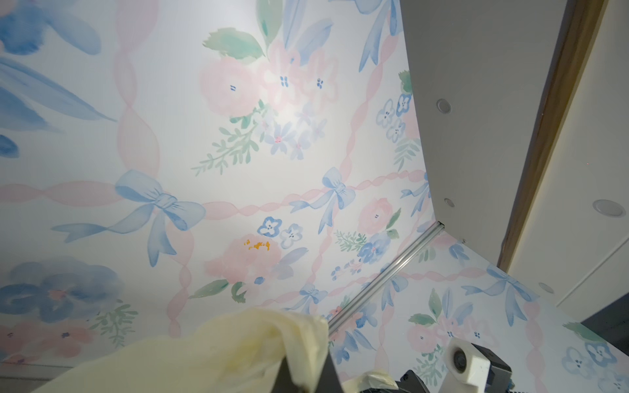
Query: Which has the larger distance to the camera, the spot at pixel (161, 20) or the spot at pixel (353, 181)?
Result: The spot at pixel (353, 181)
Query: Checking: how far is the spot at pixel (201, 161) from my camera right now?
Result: 389 millimeters
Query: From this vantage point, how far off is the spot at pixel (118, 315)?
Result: 454 millimeters
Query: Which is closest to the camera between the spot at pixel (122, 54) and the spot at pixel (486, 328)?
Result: The spot at pixel (122, 54)
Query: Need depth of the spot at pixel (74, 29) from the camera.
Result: 249 millimeters
